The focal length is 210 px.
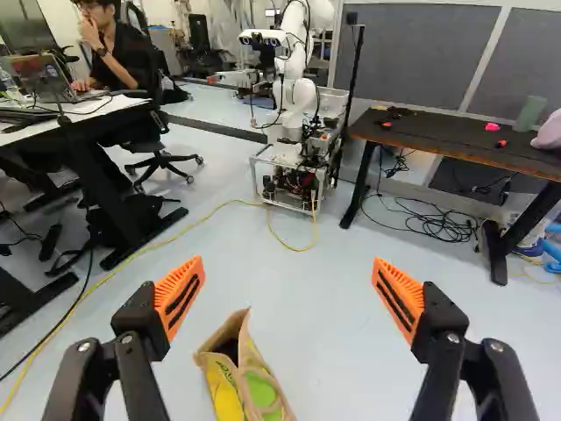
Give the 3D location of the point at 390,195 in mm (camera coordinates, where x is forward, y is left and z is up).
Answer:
(1677, -815, 199)

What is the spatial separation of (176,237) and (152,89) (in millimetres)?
925

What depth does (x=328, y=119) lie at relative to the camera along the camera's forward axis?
1.35 meters

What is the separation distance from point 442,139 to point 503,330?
91.5 centimetres

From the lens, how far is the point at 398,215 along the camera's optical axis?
1502mm

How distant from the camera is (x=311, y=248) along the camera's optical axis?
128.3cm

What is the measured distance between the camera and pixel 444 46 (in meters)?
1.06

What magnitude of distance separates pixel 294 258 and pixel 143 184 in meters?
1.61

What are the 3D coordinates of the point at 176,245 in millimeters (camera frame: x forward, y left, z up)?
(1322, 708, -158)

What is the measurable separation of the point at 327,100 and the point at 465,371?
137.7 centimetres

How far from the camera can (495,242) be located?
1213 millimetres

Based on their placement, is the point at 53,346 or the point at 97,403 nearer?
the point at 97,403

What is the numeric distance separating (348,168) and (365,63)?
0.70m

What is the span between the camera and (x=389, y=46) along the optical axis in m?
1.18

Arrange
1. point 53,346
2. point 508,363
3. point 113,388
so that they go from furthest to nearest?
point 53,346 > point 113,388 > point 508,363

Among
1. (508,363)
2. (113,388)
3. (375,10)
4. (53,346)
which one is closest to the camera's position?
(508,363)

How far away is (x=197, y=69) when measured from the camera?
20.912ft

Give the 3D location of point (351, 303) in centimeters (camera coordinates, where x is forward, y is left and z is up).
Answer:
(102.6, -30.5, -41.1)

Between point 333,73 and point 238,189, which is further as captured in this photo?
point 238,189

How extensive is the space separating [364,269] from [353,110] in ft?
3.52

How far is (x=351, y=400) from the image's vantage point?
2.495 ft

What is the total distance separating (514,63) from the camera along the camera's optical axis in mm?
966
